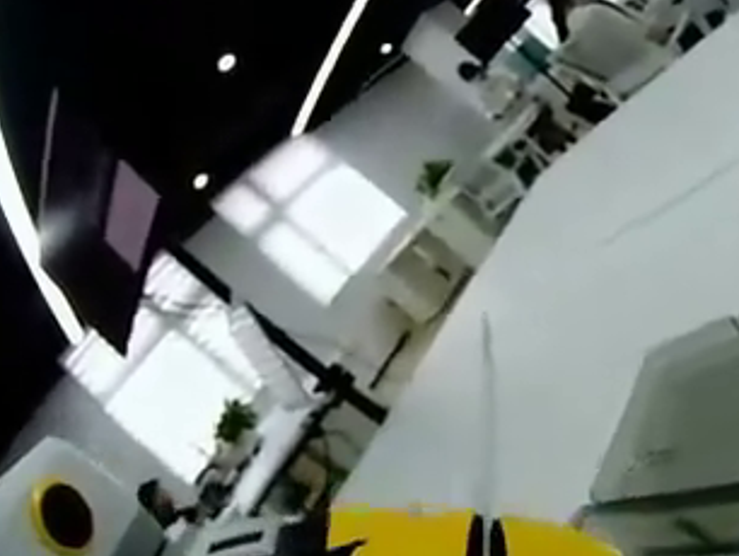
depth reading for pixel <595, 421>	34 centimeters.
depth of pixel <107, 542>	15 centimeters.
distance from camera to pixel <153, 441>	431 centimeters.
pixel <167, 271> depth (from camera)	490 centimeters.
